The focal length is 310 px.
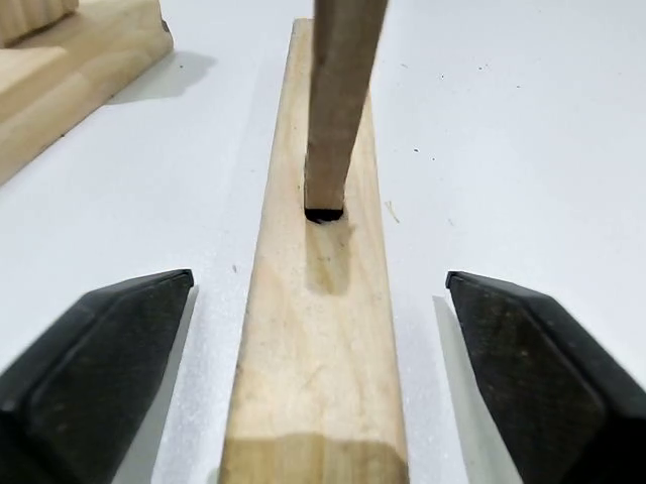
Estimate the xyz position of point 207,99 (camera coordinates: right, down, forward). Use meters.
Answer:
(-0.057, -0.081, 0.155)

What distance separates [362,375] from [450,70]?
0.646ft

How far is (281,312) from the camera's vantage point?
0.235ft

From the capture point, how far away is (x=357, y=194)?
0.09 meters

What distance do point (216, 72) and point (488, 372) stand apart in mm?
187

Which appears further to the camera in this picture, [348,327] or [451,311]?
[451,311]

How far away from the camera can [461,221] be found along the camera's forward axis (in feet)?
0.40

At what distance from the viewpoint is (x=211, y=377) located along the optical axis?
0.09 metres

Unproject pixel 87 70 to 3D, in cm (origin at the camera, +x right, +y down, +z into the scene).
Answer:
(-10.1, -8.2, 13.2)

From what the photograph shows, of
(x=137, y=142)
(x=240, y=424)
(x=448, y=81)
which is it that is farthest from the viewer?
(x=448, y=81)

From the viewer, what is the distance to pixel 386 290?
0.07 metres

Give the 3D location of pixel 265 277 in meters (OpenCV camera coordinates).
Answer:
(-0.014, 0.005, 0.076)

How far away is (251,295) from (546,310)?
65mm

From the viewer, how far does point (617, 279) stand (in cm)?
11.3

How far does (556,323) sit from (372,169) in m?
0.06

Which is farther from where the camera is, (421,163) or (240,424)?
(421,163)

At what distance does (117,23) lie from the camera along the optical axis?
0.463 feet

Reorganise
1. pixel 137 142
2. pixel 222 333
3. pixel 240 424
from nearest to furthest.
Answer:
pixel 240 424, pixel 222 333, pixel 137 142

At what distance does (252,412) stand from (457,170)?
0.423 feet

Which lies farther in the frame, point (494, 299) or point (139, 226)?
point (139, 226)

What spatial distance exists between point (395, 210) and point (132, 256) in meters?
0.10

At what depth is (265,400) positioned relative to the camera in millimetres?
63

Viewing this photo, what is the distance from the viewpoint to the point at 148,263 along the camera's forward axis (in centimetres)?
10.5
